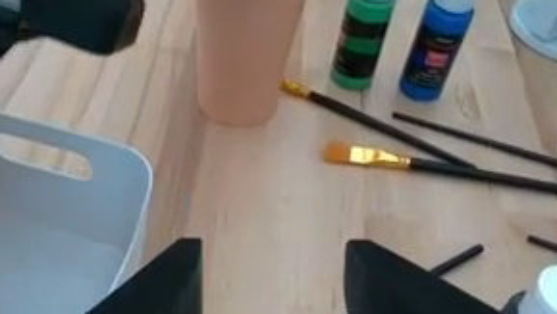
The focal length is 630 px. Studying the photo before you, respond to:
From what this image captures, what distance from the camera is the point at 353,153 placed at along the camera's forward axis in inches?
17.33

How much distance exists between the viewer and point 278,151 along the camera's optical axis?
1.434 feet

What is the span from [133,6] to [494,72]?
378 millimetres

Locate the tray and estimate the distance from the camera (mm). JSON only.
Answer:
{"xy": [62, 197], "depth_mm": 344}

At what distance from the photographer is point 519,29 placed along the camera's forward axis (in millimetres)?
582

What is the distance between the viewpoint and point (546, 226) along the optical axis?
16.60 inches

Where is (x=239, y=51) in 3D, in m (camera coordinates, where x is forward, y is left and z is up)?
(0.402, 0.025, 0.068)

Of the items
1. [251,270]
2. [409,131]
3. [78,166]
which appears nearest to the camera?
[251,270]

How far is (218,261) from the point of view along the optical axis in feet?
1.198

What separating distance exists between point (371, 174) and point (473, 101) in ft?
0.418

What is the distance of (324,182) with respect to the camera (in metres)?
0.422

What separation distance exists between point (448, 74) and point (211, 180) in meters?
0.204

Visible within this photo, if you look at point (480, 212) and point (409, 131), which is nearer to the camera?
point (480, 212)

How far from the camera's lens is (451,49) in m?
0.466

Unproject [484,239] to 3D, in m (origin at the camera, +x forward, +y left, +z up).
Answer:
(0.406, -0.129, -0.052)

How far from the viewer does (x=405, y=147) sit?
0.459 metres

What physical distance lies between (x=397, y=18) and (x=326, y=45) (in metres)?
0.088

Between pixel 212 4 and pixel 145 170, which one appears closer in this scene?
pixel 145 170
